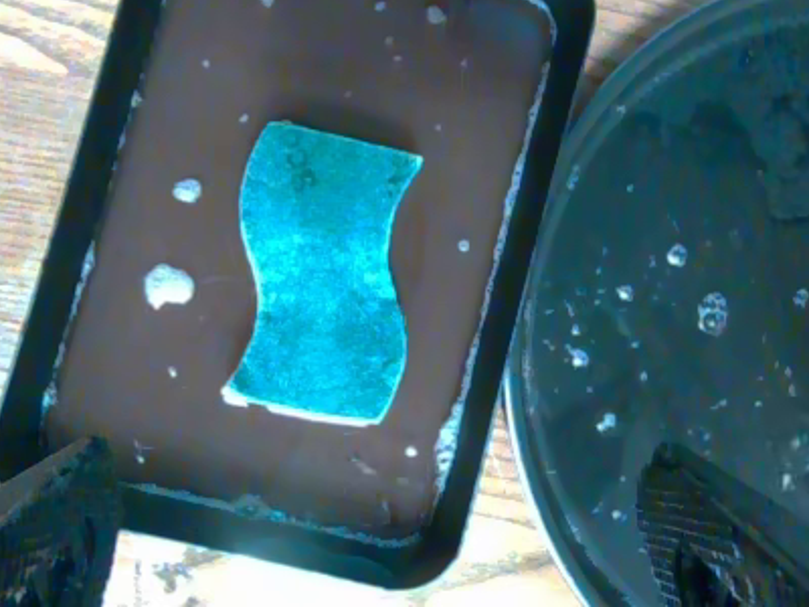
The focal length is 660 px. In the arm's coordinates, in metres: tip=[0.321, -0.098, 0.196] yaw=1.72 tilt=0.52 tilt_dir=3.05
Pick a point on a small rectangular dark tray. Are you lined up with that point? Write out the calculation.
Small rectangular dark tray: pixel (116, 243)
Spot straight below the gripper: (321, 344)
Gap right in the picture ≈ -0.088 m
Gap up in the picture ≈ 0.043 m
Picture right, in the arm's axes = (cos(yaw), sin(yaw)) = (cos(1.72), sin(1.72)) = (-0.149, 0.989)
Picture up, in the arm's axes = (-sin(yaw), cos(yaw)) = (-0.989, -0.149)
Move = gap right × picture right + gap up × picture up = -0.088 × (-0.149, 0.989) + 0.043 × (-0.989, -0.149) = (-0.029, -0.093) m
Goal = tip + move = (0.321, -0.098) + (-0.029, -0.093) = (0.292, -0.191) m
Distance to move = √((-0.029)² + (-0.093)²) = 0.097 m
Lined up (within 0.02 m)? 0.097 ≥ 0.02, so no
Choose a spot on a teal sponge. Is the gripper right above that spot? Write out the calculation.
Teal sponge: pixel (320, 274)
Spot straight below the gripper: (321, 344)
Gap right in the picture ≈ 0.000 m
Gap up in the picture ≈ 0.030 m
Picture right, in the arm's axes = (cos(yaw), sin(yaw)) = (cos(1.72), sin(1.72)) = (-0.149, 0.989)
Picture up, in the arm's axes = (-sin(yaw), cos(yaw)) = (-0.989, -0.149)
Move = gap right × picture right + gap up × picture up = 0.000 × (-0.149, 0.989) + 0.030 × (-0.989, -0.149) = (-0.030, -0.004) m
Goal = tip + move = (0.321, -0.098) + (-0.030, -0.004) = (0.291, -0.102) m
Distance to move = √((-0.030)² + (-0.004)²) = 0.030 m
Lined up (within 0.02 m)? 0.030 ≥ 0.02, so no
